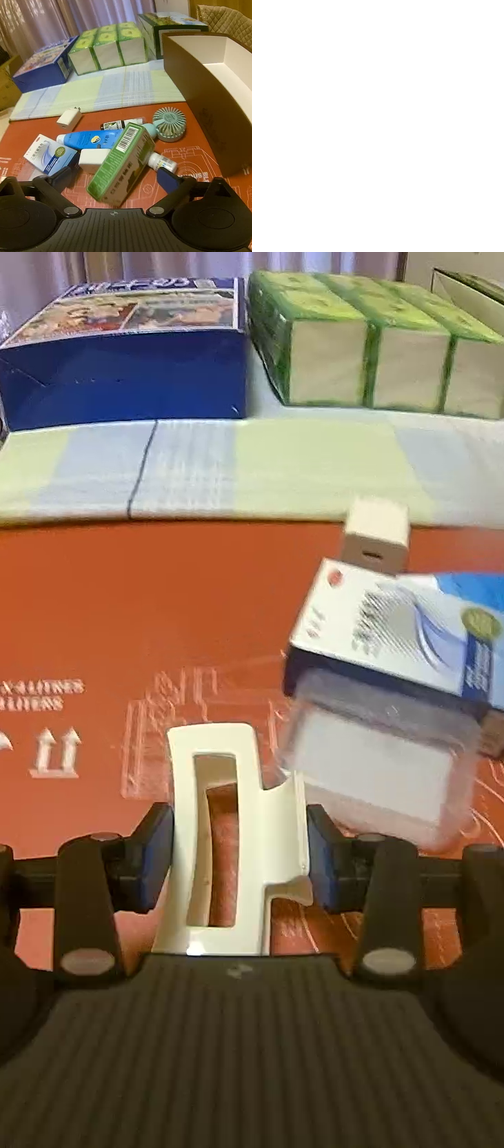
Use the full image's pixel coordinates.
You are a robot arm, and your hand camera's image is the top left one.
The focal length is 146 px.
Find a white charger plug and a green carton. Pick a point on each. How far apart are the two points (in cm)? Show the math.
White charger plug: pixel (69, 119), depth ≈ 31.9 cm
Green carton: pixel (122, 164), depth ≈ 17.8 cm
Gap across the image ≈ 13.2 cm
Depth gap = 31.9 - 17.8 = 14.1 cm
Straight-line distance = √(gap across the image² + depth gap²) = √(13.2² + 14.1²) = 19.3 cm
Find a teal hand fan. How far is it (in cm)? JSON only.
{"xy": [169, 124], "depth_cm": 23.9}
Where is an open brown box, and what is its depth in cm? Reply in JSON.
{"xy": [211, 108], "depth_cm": 19.5}
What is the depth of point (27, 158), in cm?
25.7
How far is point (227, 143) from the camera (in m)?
0.169
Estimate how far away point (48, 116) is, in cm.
38.0
